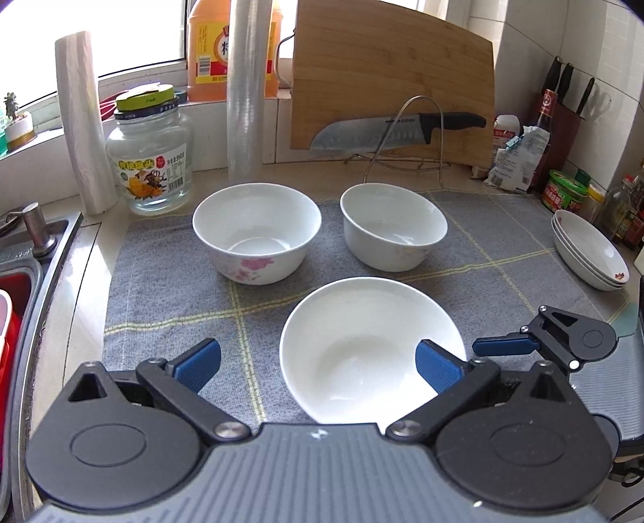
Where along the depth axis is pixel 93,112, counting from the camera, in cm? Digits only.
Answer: 24.9
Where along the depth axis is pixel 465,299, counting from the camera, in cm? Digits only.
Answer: 27.9
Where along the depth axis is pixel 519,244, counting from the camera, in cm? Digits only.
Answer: 37.3
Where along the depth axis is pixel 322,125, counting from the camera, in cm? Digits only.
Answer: 36.2
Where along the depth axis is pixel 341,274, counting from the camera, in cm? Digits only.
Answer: 28.1
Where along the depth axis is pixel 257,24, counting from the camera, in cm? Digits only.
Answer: 24.5
